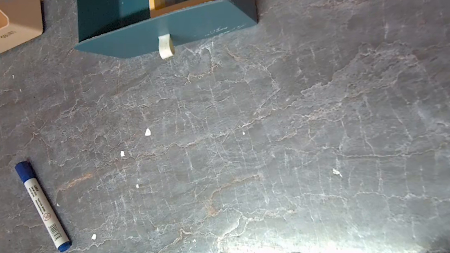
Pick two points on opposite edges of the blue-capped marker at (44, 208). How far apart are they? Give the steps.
Physical size: about 14.5 cm
Opposite edges: (20, 162), (66, 249)
Apparent size = sqrt((66 - 20)^2 + (249 - 162)^2) = 98 px
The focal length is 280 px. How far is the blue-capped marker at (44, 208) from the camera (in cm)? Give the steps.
Distance from the camera = focal length * physical size / apparent size = 280 * 14.5 / 98 = 41.4 cm
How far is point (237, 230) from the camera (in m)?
0.283
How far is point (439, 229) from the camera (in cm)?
21.6
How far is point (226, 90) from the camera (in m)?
0.291
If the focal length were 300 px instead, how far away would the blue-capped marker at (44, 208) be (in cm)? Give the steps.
Distance from the camera = focal length * physical size / apparent size = 300 * 14.5 / 98 = 44.4 cm
